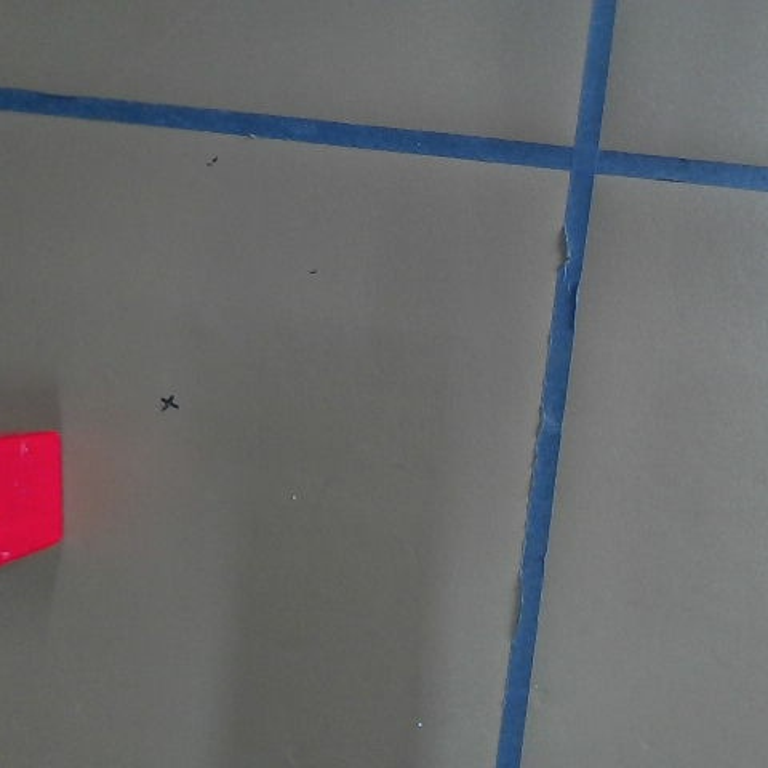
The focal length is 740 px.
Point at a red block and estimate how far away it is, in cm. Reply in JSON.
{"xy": [12, 501], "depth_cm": 29.4}
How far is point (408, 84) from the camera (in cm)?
31.9
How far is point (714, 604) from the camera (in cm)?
31.9
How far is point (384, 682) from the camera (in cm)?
32.6
